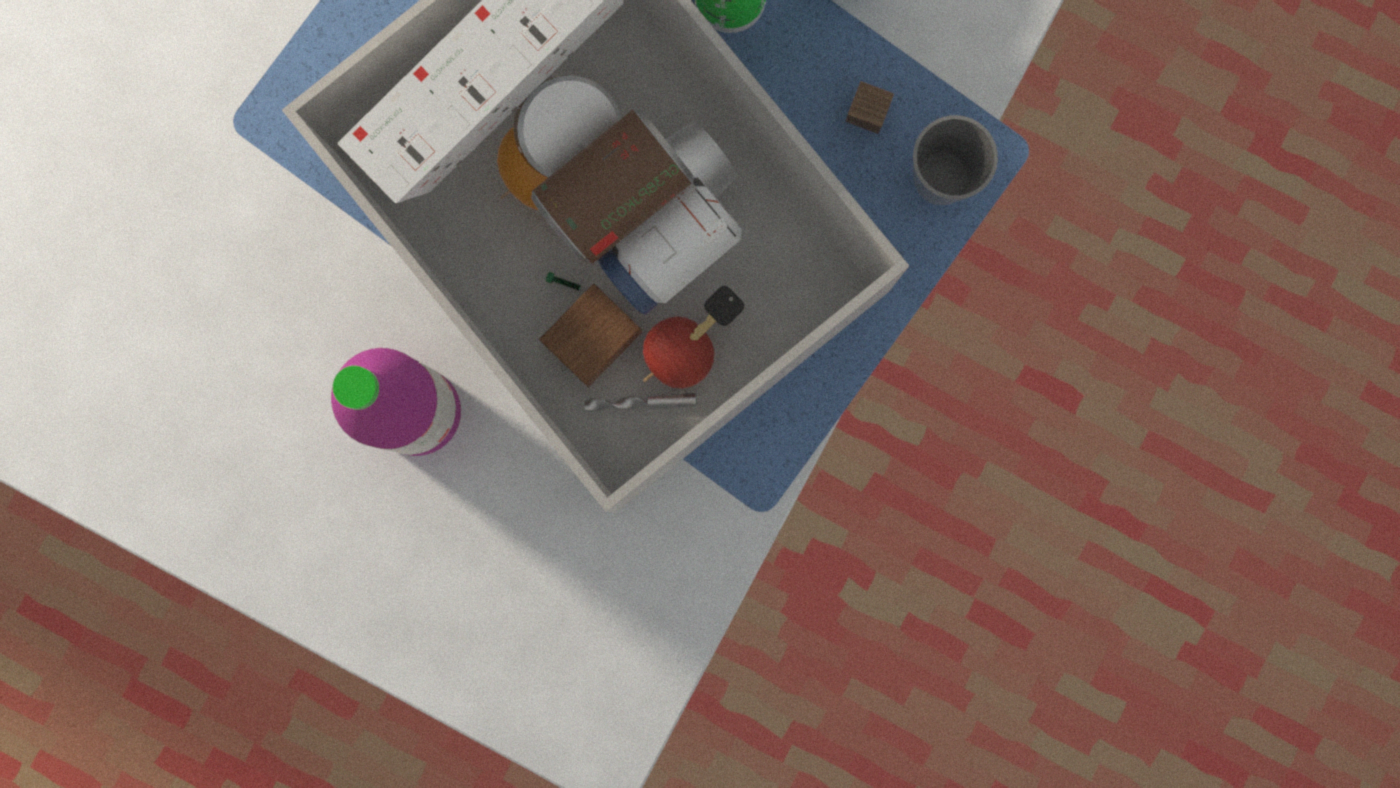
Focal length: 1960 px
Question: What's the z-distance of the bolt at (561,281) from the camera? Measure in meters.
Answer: 1.67 m

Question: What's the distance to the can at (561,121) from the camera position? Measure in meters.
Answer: 1.56 m

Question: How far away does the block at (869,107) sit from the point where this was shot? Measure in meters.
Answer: 1.66 m

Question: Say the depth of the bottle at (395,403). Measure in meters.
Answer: 1.44 m

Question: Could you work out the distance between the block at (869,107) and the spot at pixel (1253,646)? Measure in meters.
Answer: 1.21 m

